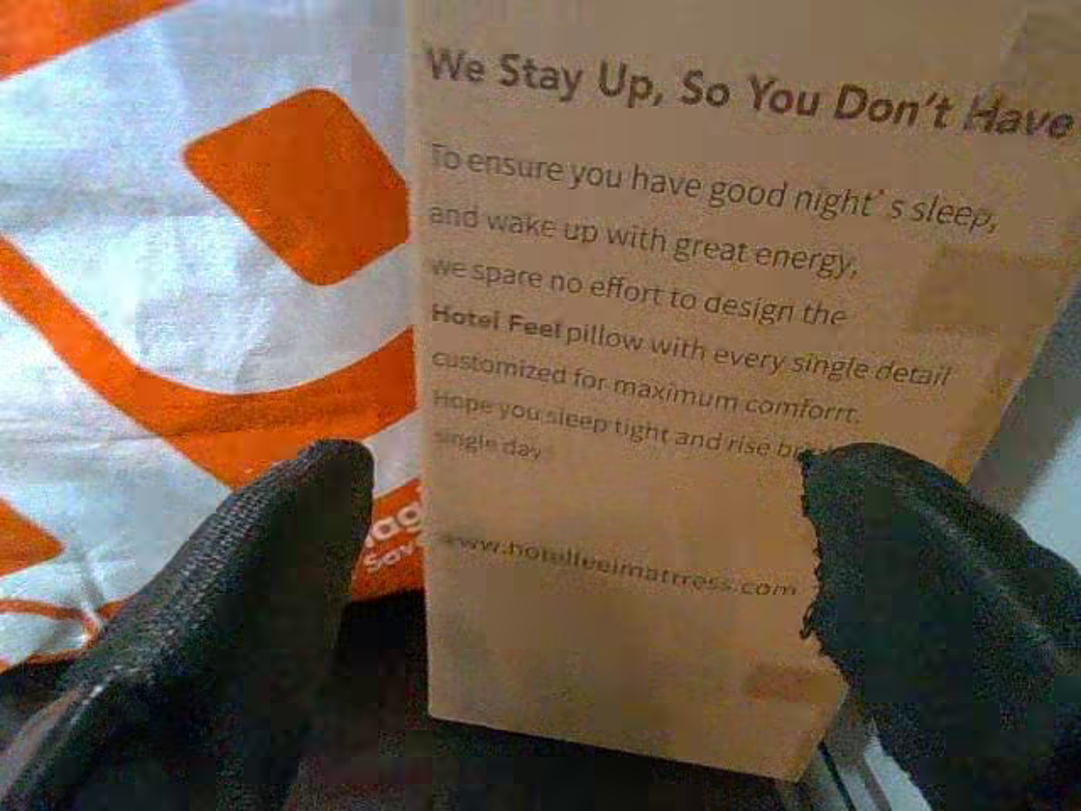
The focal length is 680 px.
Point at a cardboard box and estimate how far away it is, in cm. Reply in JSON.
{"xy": [730, 237], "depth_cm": 16.7}
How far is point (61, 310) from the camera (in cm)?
22.1
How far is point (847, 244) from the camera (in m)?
0.16
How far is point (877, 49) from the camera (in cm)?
14.3
